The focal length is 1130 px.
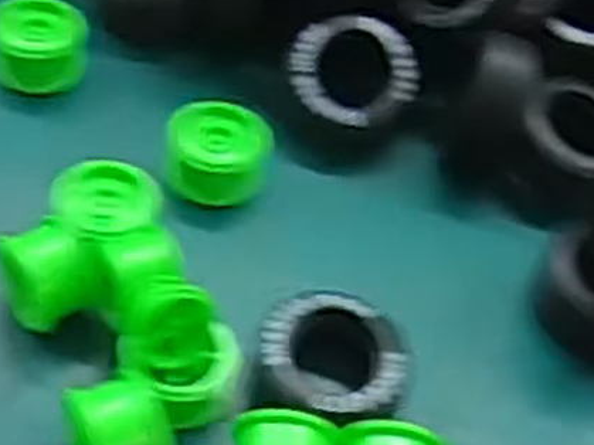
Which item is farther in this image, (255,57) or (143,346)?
(255,57)

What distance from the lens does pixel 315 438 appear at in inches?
13.09

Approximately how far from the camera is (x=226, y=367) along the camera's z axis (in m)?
0.351

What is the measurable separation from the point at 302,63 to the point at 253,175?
0.047m

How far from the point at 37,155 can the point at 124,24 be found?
65mm

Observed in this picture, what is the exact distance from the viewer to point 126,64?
1.480ft

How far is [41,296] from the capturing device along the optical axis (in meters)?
0.345

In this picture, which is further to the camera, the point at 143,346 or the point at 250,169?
the point at 250,169

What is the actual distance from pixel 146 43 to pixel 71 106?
0.134ft

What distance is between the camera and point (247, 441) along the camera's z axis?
1.081 feet

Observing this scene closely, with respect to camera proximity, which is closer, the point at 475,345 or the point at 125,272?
the point at 125,272

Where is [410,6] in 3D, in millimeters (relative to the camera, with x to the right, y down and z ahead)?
(42, -82, 436)

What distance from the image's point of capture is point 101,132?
440 mm

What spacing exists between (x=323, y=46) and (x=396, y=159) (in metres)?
0.053

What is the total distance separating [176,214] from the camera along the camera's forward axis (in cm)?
41.4

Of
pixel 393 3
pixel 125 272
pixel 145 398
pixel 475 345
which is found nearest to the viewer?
pixel 145 398

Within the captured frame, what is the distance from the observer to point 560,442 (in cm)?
37.5

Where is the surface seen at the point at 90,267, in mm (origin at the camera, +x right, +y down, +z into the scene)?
(-65, 14, 350)

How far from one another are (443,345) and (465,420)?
29mm

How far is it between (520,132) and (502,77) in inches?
0.93

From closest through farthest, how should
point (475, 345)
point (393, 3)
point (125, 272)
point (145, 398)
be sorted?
point (145, 398), point (125, 272), point (475, 345), point (393, 3)

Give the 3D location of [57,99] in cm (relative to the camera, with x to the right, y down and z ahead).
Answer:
(-9.4, -4.9, 44.1)

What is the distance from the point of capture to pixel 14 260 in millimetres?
348
